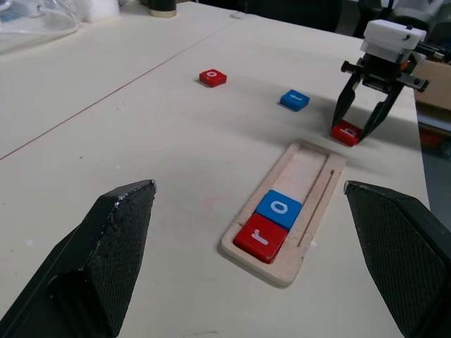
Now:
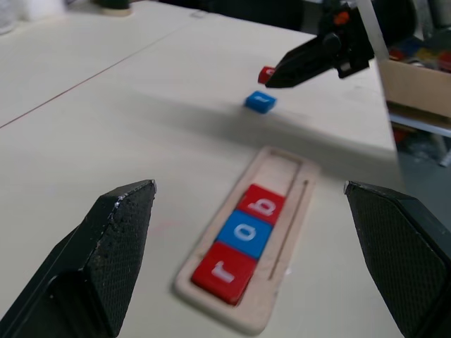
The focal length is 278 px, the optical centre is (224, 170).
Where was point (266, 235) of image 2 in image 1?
[296, 211]
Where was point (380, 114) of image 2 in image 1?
[410, 115]
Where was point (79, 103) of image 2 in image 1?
[136, 95]
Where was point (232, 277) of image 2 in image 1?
[267, 242]
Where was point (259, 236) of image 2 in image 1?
[291, 211]
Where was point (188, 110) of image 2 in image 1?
[229, 105]
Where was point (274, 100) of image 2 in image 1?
[307, 98]
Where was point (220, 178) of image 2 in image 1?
[257, 164]
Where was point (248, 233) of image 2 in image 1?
[281, 208]
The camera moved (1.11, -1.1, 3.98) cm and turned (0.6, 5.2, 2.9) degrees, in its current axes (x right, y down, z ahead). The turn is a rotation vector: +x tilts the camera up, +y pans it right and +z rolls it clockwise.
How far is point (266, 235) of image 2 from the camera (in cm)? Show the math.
In image 1: (296, 211)
Lens distortion: small
With the camera's turn undone = (296, 211) rotated by (-0.6, -5.2, -2.9) degrees = (272, 210)
Parallax in y = 210 - 235 = -25 px
Pixels from centre = 210 - 170 = 40 px
Depth = (focal length * move down - pixels from centre * move ahead) / parallax = (278 * (-1.1) - 40 * 3.98) / (-25) = (-305.8 - 159.2) / (-25) = -465 / (-25) = 18.6 cm
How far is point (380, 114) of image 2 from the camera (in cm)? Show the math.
In image 1: (410, 115)
Lens distortion: small
With the camera's turn undone = (410, 115) rotated by (-0.6, -5.2, -2.9) degrees = (372, 113)
Parallax in x = 372 - 380 = -8 px, too small to triangulate
Estimated depth ~ 37.9 cm
